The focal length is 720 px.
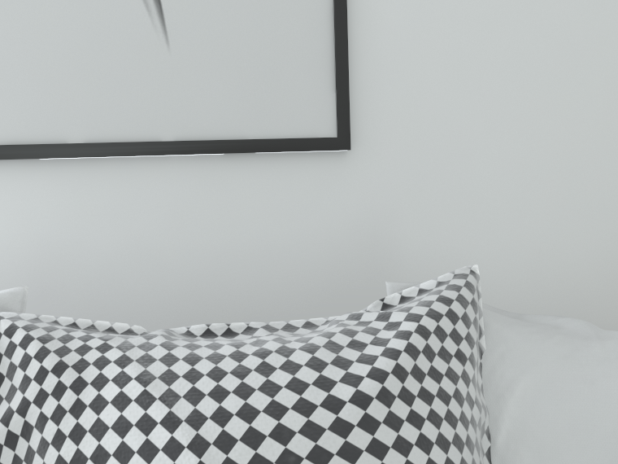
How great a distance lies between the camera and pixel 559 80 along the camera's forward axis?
1.20 metres

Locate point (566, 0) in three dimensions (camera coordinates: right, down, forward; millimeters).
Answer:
(423, -381, 1193)

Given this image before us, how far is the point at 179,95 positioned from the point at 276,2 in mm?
200

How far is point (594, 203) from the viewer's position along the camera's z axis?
1.24 metres

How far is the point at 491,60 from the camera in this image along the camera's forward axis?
1164 millimetres

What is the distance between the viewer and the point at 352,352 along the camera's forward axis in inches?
26.3

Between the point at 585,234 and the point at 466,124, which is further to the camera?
the point at 585,234

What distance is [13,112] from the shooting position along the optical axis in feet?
3.14

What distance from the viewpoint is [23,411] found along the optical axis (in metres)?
0.61

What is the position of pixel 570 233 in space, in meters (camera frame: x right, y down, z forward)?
(0.44, 0.00, 1.23)

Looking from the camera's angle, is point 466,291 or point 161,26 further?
point 161,26

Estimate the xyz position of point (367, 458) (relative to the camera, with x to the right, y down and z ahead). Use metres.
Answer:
(0.05, 0.18, 0.59)

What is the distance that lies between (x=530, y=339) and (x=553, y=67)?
1.97 feet

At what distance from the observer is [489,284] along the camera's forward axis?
3.92 feet

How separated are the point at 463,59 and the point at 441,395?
2.17 feet

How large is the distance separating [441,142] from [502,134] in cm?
11

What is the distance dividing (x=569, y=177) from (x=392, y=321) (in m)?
0.65

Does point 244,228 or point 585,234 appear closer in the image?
point 244,228

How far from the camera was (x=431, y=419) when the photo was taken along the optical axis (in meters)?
0.63

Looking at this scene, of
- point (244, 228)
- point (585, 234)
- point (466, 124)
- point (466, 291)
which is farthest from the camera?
point (585, 234)

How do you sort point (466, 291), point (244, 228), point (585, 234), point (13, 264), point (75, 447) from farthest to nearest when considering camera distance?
point (585, 234), point (244, 228), point (13, 264), point (466, 291), point (75, 447)

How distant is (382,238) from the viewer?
1.13 metres
